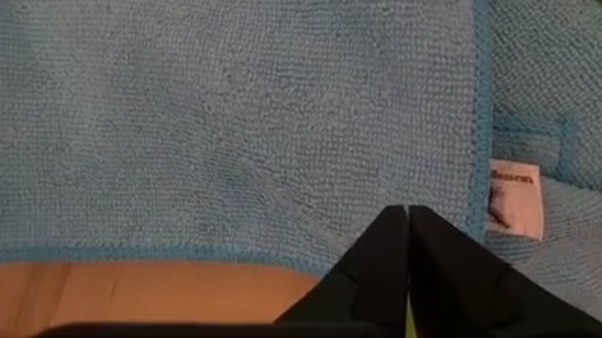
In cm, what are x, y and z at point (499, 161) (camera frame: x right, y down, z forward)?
(5.8, -0.2, 13.6)

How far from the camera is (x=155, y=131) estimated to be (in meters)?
0.173

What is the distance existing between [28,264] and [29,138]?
0.170ft

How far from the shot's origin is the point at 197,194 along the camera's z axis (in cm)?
17.8

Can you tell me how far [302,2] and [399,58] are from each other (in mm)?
36

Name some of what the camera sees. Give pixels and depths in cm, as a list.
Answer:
- white label (517, 197): 13.1 cm

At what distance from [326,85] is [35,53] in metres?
0.109

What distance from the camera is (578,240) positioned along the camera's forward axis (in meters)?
0.149

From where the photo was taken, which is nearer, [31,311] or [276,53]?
[276,53]

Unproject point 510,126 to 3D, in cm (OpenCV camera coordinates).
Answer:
(6.4, -1.3, 14.2)

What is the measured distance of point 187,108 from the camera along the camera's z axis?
164 mm

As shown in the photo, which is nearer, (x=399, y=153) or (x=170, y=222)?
(x=399, y=153)

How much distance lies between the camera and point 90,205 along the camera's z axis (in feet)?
0.597

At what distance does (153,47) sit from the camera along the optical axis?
16.6 cm

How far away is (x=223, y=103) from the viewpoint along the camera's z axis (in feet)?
0.514

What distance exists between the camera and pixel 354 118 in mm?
141

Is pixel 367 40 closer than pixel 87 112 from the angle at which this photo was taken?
Yes

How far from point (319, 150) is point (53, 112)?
10.0 cm
